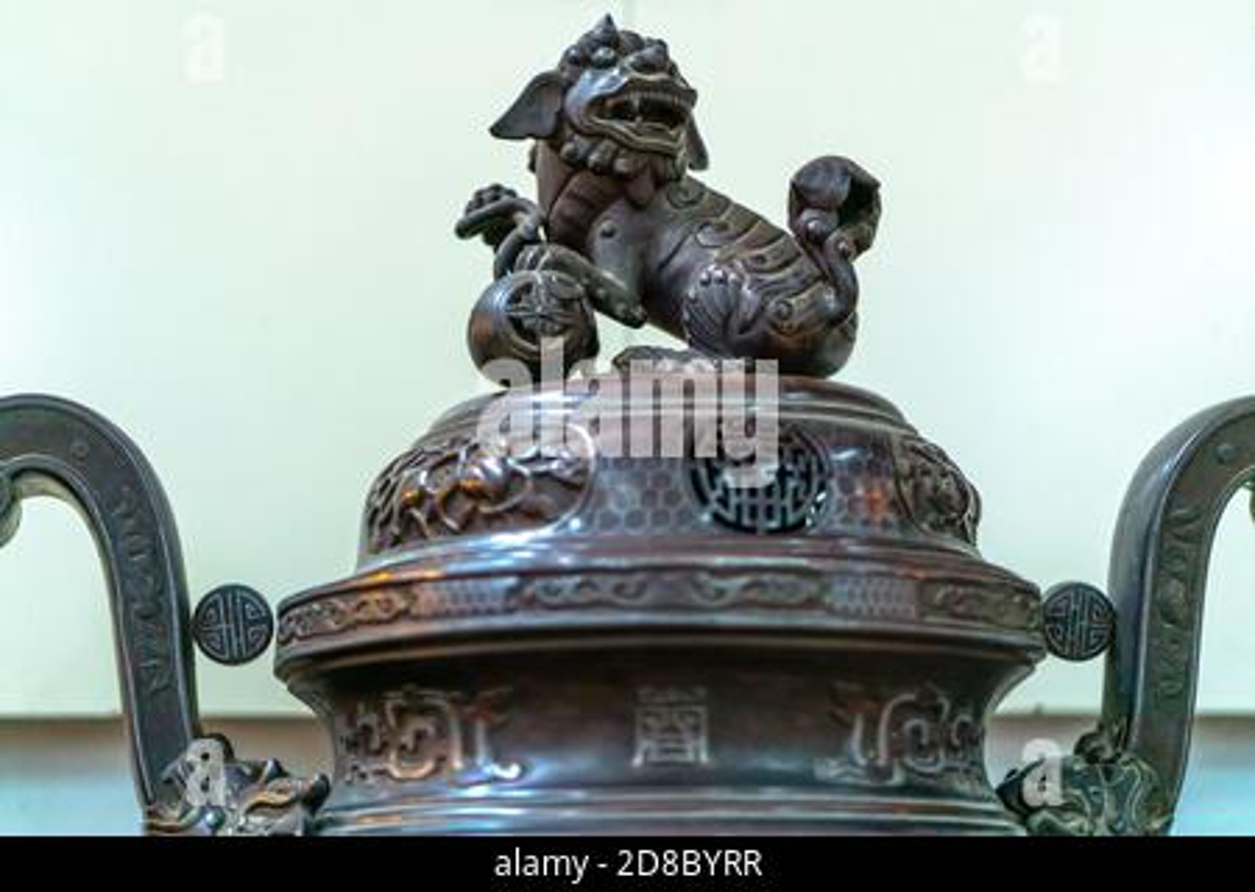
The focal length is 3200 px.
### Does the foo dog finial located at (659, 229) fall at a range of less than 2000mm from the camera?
Yep

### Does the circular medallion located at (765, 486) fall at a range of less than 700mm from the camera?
Nope

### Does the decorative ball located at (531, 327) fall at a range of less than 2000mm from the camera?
Yep

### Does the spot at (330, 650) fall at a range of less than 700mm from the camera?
Nope

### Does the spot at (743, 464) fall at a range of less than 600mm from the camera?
Nope

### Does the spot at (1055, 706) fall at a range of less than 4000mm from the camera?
Yep

